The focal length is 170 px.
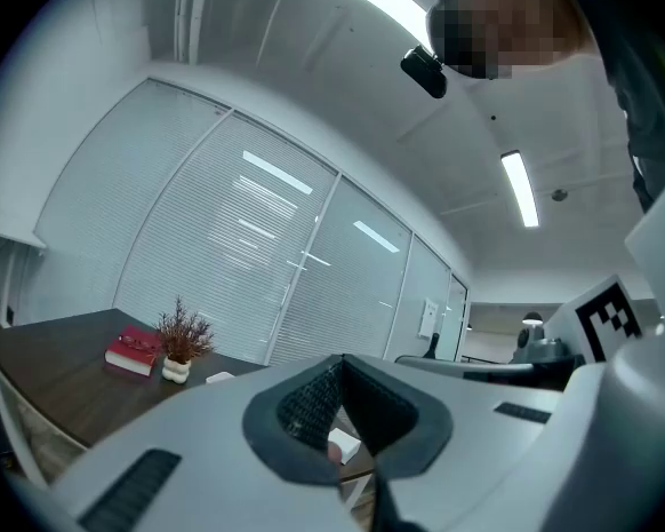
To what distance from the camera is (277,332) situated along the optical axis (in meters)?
1.14

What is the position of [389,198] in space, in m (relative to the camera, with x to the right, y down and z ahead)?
(0.644, -0.783, 1.862)

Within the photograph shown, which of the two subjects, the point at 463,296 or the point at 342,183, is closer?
the point at 342,183

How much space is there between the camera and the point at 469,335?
13.837ft

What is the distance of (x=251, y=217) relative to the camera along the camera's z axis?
3.780ft

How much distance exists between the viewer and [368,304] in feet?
5.11

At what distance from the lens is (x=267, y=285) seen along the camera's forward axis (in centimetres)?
116.4

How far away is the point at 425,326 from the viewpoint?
6.566 ft

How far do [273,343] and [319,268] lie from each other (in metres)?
0.66

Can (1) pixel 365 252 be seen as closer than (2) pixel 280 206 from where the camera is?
No

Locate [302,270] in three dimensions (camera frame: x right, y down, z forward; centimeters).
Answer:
(-22.8, 3.4, 128.9)

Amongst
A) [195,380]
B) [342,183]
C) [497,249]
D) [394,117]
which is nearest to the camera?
[195,380]

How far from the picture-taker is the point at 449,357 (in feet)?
7.89

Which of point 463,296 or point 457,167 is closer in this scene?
point 457,167

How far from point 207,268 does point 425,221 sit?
8.283ft

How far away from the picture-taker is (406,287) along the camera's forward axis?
1.84m

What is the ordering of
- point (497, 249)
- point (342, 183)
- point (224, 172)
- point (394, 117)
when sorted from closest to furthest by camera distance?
1. point (224, 172)
2. point (342, 183)
3. point (394, 117)
4. point (497, 249)

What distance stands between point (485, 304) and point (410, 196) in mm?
2692

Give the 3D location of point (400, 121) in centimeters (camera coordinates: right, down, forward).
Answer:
(91.5, -202.2, 190.9)

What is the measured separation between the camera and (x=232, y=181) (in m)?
1.10

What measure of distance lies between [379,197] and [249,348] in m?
1.85

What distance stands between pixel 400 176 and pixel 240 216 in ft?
6.43

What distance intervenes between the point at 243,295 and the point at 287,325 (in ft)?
1.21
